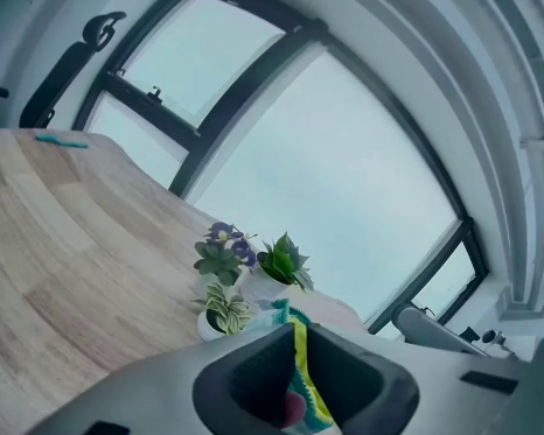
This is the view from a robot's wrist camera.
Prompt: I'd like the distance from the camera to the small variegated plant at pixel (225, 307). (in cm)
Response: About 23.6 centimetres.

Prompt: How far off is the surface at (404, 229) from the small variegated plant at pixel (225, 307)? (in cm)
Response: About 122.7 centimetres.

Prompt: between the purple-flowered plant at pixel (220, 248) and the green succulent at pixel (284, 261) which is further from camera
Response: The green succulent.

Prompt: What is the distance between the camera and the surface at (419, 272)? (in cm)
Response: About 102.4 centimetres.

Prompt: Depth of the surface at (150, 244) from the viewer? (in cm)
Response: About 33.4 centimetres.

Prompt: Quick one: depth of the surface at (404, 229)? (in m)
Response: About 0.992 metres.

